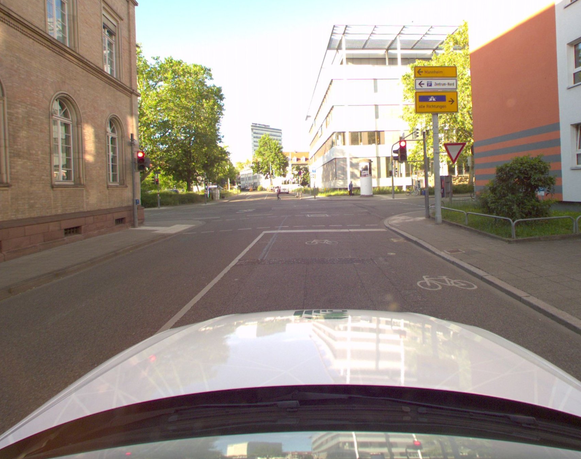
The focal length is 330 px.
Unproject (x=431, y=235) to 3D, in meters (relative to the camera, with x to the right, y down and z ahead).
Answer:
(4.03, 0.15, 9.13)

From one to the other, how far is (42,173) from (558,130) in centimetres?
1664

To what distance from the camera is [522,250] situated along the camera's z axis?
254 inches

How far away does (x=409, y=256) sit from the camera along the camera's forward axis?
7.12 metres

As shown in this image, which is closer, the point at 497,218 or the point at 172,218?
the point at 497,218

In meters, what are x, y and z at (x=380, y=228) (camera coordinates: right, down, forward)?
(3.23, -0.04, 11.46)

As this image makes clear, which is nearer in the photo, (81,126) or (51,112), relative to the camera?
(51,112)

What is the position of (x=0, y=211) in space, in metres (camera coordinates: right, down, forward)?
(-6.69, -0.47, 8.24)

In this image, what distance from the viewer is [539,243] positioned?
6992mm

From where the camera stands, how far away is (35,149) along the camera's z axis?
9.20 m

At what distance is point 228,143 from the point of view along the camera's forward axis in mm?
64353

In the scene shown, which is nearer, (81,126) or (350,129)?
(81,126)

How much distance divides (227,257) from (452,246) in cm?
530

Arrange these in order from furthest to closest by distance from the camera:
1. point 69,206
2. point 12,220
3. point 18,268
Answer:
point 69,206 → point 12,220 → point 18,268

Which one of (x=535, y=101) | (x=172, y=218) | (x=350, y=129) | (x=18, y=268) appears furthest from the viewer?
(x=350, y=129)

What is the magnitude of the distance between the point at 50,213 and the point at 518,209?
1278 cm

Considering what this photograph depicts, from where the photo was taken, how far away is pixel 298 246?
8645 millimetres

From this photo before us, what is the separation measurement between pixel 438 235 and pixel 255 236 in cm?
550

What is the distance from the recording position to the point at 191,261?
7.68 m

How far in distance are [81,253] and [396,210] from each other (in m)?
14.8

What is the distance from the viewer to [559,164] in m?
10.9

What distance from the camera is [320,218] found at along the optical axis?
49.8 feet

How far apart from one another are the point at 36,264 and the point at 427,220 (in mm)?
11782
